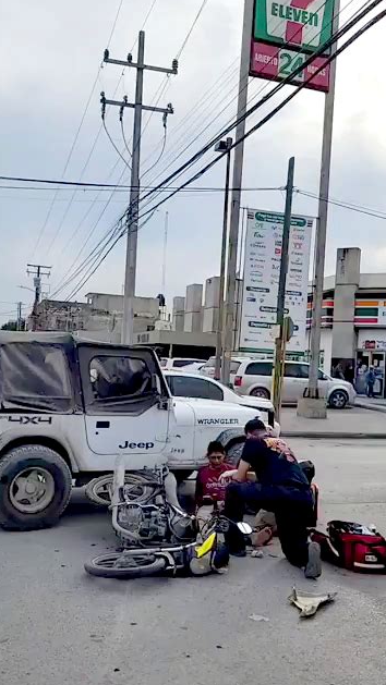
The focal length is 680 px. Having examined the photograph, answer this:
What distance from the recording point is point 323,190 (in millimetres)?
20669

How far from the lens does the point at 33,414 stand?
22.0 feet

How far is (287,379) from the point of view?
945 inches

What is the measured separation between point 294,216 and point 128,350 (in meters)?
14.2

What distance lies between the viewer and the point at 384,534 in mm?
7048

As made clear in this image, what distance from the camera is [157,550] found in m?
5.40

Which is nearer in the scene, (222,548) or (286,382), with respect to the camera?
(222,548)

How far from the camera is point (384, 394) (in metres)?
31.6

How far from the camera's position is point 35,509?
21.7ft

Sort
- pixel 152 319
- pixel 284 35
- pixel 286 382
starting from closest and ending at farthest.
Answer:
1. pixel 284 35
2. pixel 286 382
3. pixel 152 319

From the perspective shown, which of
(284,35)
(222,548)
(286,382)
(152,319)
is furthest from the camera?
(152,319)

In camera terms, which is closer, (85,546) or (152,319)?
(85,546)

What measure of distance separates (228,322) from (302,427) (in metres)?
3.53

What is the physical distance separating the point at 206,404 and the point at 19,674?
5165mm

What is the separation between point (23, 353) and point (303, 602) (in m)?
3.73

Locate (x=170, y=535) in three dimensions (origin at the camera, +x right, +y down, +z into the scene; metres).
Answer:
(-0.19, 1.67, 5.85)

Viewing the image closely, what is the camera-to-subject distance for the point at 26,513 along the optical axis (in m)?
6.56

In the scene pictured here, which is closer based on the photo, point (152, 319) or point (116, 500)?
point (116, 500)

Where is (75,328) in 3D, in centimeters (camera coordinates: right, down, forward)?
(-1289, -155, 7421)

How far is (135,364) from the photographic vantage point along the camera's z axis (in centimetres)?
738

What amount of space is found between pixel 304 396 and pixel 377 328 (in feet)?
38.4

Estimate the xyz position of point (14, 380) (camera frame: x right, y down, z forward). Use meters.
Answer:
(-1.80, 0.39, 6.79)

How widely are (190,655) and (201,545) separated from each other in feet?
5.11
